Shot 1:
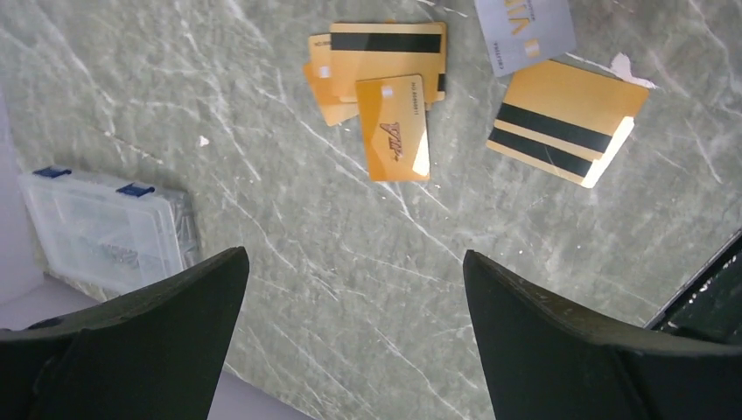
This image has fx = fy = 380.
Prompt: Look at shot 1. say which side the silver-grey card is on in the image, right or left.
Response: Right.

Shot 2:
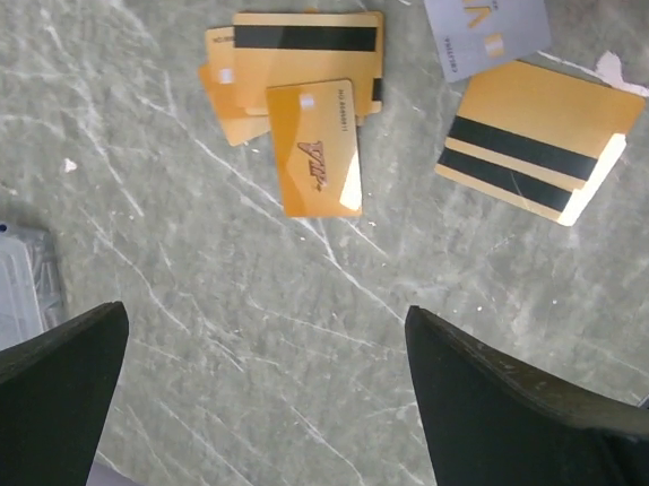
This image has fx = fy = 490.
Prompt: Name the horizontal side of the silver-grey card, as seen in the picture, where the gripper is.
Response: Left.

